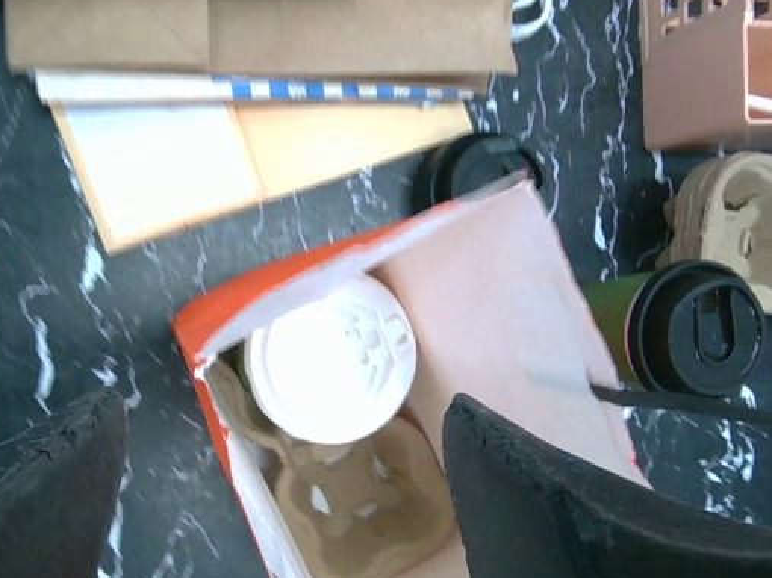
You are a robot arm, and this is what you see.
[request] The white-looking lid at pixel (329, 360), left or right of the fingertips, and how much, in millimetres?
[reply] Something like 20 millimetres right.
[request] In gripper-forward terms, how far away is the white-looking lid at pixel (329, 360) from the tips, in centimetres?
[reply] About 11.1 centimetres along the axis.
